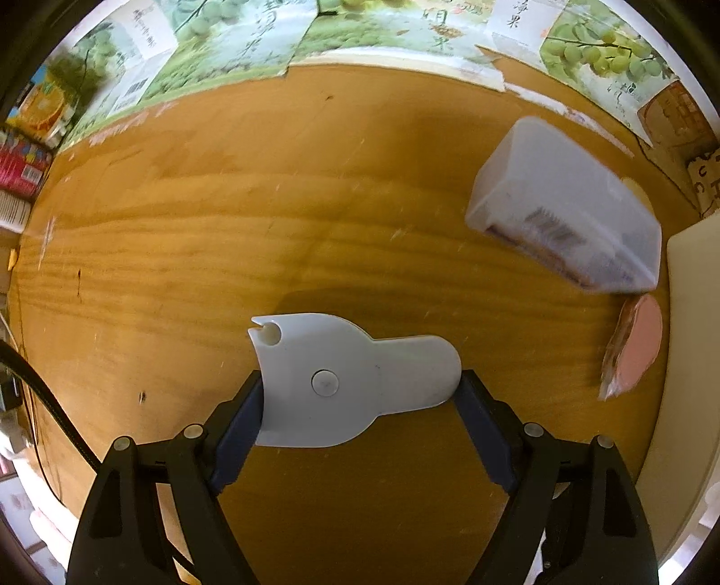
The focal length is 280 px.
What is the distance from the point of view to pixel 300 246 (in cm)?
12.1

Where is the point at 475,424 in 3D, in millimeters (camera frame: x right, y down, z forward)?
(41, 45, 86)

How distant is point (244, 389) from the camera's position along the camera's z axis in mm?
91

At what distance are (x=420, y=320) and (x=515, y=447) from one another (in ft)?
0.22

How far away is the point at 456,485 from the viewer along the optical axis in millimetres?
110

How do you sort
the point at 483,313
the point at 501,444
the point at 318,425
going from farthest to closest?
the point at 483,313
the point at 318,425
the point at 501,444

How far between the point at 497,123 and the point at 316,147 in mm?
111

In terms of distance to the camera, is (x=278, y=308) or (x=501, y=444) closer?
(x=501, y=444)

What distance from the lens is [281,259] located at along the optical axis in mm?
121

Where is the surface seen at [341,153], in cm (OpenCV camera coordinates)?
(-1.0, -7.5, 12.6)

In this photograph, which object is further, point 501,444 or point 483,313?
point 483,313

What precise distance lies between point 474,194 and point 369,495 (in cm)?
15.0

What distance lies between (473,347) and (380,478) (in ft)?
0.25

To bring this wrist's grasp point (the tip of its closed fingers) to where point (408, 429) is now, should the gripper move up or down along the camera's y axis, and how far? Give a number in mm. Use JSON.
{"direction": "down", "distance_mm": 23}

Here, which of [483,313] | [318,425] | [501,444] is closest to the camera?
[501,444]

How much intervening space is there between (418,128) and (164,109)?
19.1 cm

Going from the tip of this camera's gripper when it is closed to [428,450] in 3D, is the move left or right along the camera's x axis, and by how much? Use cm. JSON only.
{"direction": "right", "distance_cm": 3.2}

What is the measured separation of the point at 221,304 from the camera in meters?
0.12

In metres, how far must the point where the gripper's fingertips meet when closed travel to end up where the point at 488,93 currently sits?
0.19

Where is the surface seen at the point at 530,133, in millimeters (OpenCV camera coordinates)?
(56, -55, 66)

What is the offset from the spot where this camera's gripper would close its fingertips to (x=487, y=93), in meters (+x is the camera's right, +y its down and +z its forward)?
(0.084, -0.172, 0.000)

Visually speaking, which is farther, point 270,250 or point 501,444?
point 270,250

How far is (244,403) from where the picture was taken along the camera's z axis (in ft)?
0.27

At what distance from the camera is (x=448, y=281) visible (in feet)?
0.39

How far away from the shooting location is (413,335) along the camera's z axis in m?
0.12

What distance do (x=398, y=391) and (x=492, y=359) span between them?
4.9cm

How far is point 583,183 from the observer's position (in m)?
0.07
